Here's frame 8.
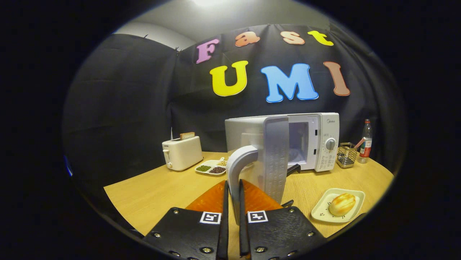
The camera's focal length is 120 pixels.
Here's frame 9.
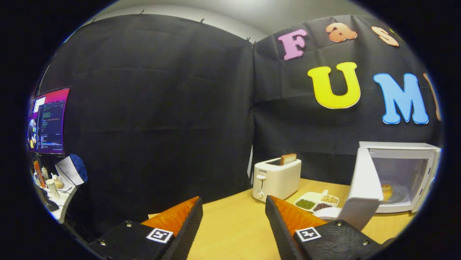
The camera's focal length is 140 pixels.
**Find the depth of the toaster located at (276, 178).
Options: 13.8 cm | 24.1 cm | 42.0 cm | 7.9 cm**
42.0 cm

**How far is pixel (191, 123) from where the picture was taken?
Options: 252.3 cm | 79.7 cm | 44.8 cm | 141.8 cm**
79.7 cm

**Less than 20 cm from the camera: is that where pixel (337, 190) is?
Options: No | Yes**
No

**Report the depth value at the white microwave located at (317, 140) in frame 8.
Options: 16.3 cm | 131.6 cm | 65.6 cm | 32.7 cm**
32.7 cm

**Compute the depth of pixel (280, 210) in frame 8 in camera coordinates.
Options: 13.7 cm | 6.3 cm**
6.3 cm

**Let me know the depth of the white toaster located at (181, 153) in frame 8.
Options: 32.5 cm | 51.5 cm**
51.5 cm

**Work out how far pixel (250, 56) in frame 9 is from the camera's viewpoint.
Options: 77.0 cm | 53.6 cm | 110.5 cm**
110.5 cm

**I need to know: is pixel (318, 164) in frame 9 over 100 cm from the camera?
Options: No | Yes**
No

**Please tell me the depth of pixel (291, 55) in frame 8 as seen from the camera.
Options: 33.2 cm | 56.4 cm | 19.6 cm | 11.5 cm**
56.4 cm

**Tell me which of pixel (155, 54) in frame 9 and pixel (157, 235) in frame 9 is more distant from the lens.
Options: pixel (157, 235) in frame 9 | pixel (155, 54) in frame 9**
pixel (155, 54) in frame 9

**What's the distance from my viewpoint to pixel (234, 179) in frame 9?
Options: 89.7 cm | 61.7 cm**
89.7 cm

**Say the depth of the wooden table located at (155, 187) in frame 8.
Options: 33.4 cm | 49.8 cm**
33.4 cm

